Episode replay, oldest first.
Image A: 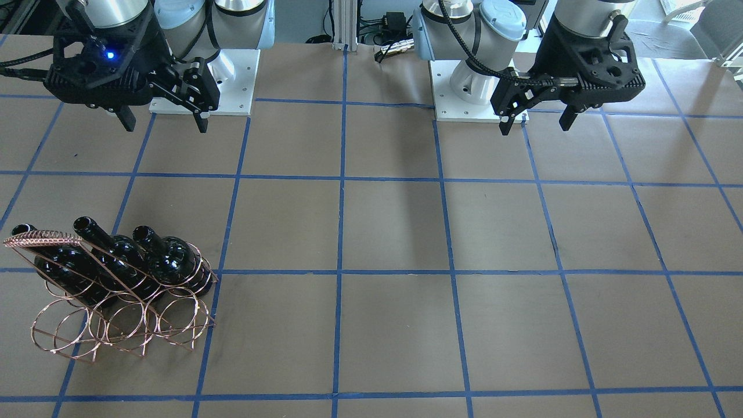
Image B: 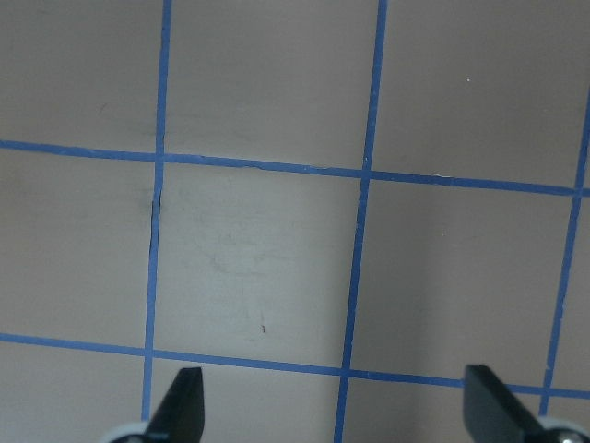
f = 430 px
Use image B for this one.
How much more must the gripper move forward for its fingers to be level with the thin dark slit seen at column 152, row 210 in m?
Approximately 0.351 m.
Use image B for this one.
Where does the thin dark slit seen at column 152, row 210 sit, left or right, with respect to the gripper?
Left.
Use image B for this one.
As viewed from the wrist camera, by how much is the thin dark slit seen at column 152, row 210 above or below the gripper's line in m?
0.035 m up.
